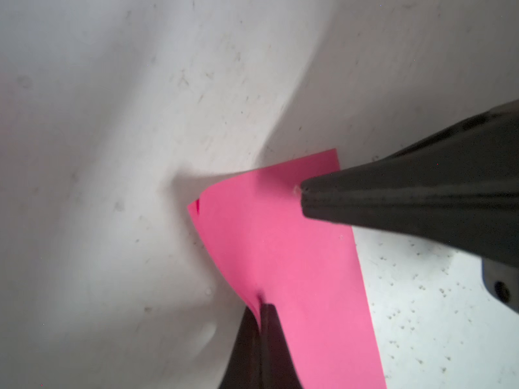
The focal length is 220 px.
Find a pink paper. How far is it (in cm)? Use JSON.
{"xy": [285, 257], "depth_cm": 9.8}
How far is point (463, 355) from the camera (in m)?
0.123
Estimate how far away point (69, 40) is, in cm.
7.5
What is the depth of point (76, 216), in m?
0.080
